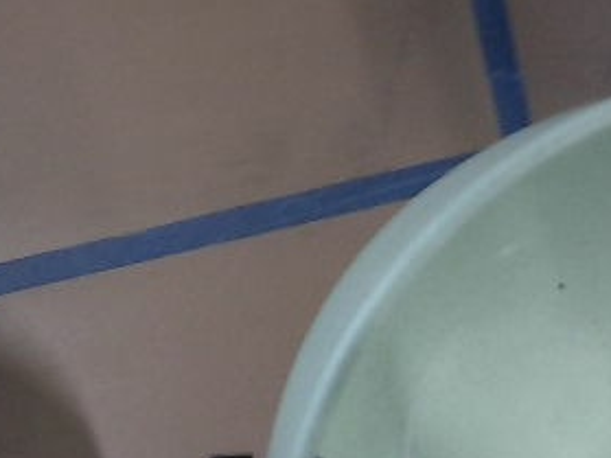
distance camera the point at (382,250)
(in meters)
0.175

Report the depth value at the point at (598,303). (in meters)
0.197

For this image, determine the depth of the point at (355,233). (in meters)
0.315

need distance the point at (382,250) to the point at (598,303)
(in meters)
0.047

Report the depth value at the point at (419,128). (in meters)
0.311

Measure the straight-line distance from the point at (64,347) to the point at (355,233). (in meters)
0.096

